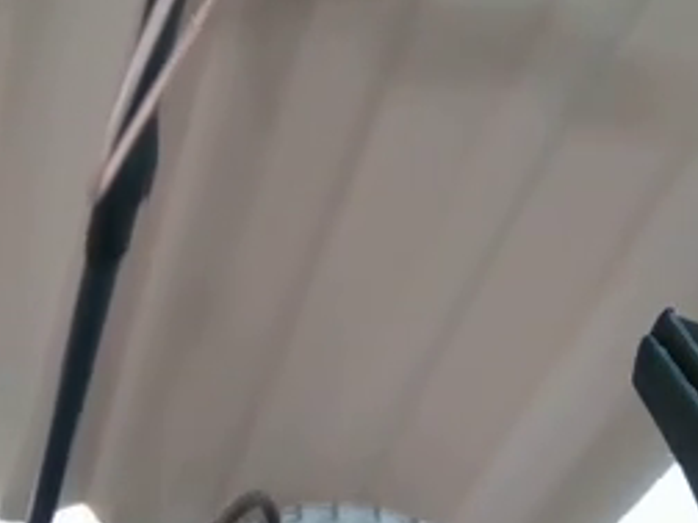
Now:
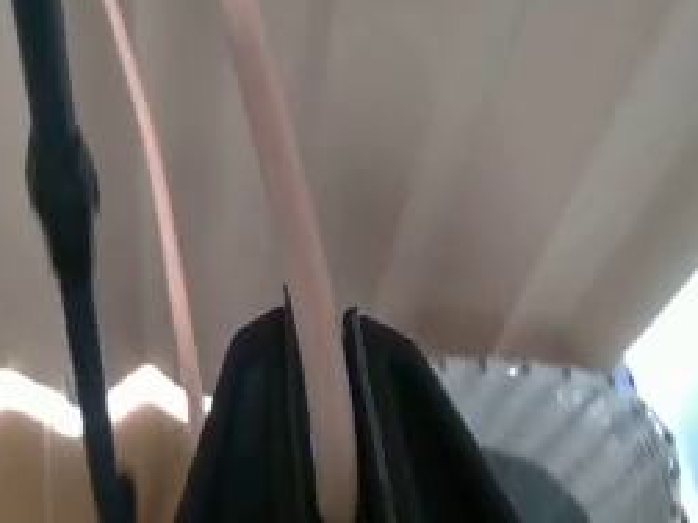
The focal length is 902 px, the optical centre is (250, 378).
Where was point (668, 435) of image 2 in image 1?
out of view
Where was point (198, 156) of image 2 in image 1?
[192, 299]
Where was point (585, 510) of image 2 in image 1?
out of view
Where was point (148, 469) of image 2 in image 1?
out of view
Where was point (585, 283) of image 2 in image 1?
out of view
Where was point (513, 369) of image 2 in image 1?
out of view
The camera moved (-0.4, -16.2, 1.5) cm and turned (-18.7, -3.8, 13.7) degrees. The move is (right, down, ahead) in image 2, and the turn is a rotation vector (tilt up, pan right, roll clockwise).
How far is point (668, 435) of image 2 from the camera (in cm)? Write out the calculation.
Same point in image 1: out of view, so can't triangulate
Estimated depth ≈ 77.5 cm
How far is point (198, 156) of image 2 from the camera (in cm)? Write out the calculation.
Same point in image 1: (192, 299)
Lens distortion: small
Without the rotation = (192, 299) rotated by (18.7, 3.8, -13.7) degrees = (194, -4)
Parallax in y = -4 − 156 = -160 px
Pixels from centre = -4 − 378 = -382 px
Depth = (focal length × move down − pixels from centre × move ahead) ÷ parallax = (902 × (-16.2) − (-382) × 1.5) ÷ (-160) = (-14612.4 − (-573)) ÷ (-160) = -14039.4 ÷ (-160) = 87.7 cm
